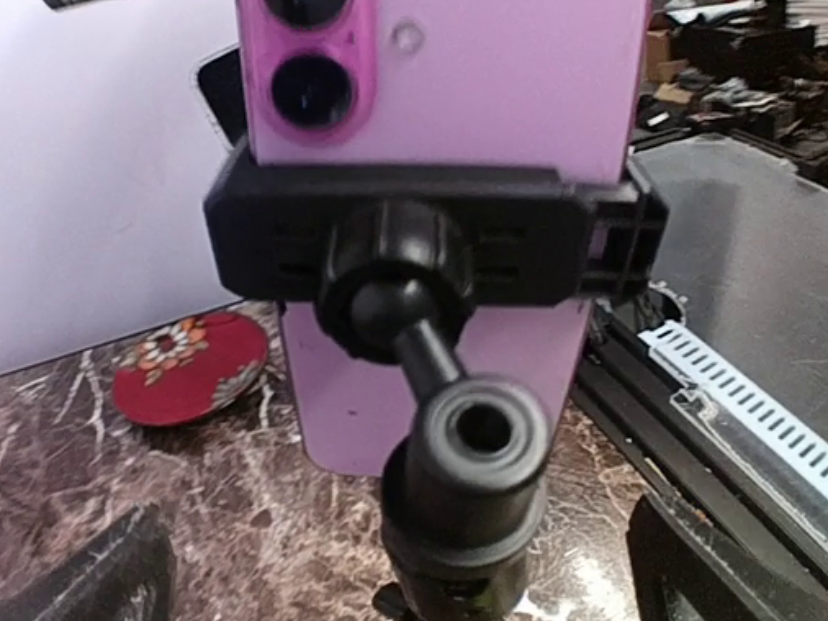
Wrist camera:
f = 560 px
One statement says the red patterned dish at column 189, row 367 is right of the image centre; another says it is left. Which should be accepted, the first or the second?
The second
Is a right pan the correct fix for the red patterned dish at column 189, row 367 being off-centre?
No
